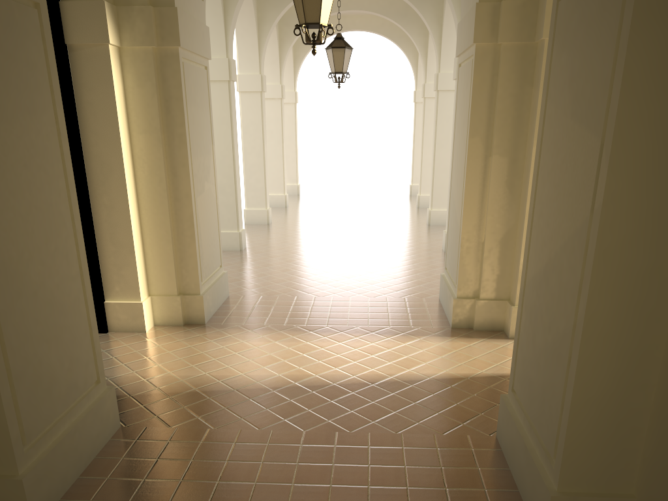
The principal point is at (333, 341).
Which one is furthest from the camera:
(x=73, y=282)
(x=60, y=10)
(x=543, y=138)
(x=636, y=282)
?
(x=60, y=10)

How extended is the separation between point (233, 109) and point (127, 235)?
5960 mm

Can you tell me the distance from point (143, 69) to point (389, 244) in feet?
25.2

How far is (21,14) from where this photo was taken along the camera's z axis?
3841 mm

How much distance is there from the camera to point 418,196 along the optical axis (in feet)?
65.4

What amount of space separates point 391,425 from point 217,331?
3.42m

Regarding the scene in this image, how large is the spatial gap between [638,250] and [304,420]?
3.31 m

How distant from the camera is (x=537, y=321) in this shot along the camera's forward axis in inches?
164

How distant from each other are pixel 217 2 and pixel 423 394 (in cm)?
950

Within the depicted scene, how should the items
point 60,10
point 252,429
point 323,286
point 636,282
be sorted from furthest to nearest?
point 323,286
point 60,10
point 252,429
point 636,282

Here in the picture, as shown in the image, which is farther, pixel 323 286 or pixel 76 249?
pixel 323 286

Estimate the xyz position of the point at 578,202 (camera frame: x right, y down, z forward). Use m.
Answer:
(1.46, -0.83, 3.41)

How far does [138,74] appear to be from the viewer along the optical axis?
7.05 metres

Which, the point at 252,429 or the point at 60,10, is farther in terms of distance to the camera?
the point at 60,10

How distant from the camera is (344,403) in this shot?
5.83 m

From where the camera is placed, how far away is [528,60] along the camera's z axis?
6755 millimetres

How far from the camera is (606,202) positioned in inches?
121

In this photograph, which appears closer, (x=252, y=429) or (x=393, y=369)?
(x=252, y=429)

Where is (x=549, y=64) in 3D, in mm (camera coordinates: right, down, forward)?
(1511, -1944, 4003)

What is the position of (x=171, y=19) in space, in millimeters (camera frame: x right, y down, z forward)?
(-1949, -3877, 6869)

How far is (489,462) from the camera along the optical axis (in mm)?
4792

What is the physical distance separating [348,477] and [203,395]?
212cm

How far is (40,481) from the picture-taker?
407cm
